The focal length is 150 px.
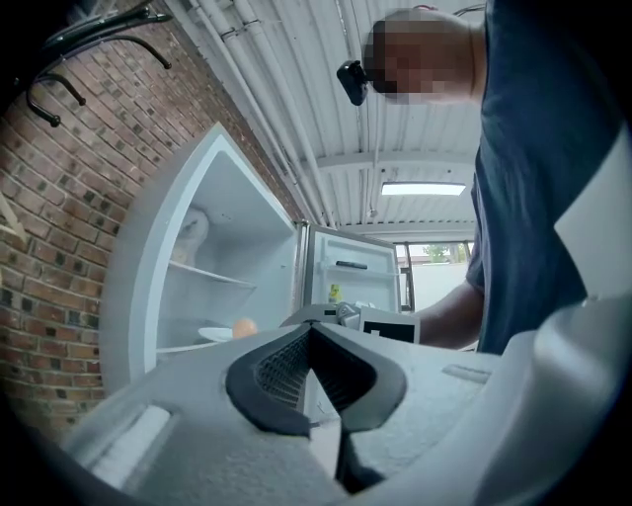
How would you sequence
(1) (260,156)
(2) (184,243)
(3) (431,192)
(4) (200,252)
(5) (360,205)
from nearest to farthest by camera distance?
1. (2) (184,243)
2. (4) (200,252)
3. (1) (260,156)
4. (3) (431,192)
5. (5) (360,205)

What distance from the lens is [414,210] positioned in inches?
110.11

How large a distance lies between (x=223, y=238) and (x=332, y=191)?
2.244m

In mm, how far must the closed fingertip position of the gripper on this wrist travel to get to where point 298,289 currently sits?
439

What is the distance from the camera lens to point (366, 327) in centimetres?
14.3

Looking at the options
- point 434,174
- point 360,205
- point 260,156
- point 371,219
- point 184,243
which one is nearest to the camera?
point 184,243

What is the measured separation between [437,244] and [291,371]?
447.4 centimetres

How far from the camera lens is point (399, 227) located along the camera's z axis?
10.670 ft

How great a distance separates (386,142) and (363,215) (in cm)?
174.7

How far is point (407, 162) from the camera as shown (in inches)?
60.65

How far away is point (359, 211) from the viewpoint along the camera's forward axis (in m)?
3.059

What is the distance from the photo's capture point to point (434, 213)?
2808mm

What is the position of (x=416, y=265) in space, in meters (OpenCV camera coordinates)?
(2.465, 0.341, 3.241)

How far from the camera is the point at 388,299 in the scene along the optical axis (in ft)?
2.000

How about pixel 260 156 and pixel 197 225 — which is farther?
pixel 260 156

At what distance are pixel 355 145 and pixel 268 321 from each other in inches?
82.16

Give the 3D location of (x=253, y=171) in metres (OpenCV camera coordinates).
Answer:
(-0.162, -0.209, 0.345)

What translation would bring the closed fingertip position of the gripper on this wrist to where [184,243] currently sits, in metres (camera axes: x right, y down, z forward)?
(-0.421, -0.078, 0.270)

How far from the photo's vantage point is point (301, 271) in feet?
1.821

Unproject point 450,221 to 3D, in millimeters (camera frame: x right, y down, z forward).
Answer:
(3404, -746, 2959)

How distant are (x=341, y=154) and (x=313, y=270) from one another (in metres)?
1.873

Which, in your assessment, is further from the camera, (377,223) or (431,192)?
(377,223)

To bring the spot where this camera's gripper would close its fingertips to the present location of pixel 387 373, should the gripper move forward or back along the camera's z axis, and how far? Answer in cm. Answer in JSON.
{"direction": "back", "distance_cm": 6.3}

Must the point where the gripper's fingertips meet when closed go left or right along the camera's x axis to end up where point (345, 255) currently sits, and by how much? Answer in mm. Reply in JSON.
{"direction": "right", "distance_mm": 113}

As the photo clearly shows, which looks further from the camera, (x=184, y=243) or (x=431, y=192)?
(x=431, y=192)

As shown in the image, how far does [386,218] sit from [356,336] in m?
3.606

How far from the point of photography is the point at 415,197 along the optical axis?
242.7cm
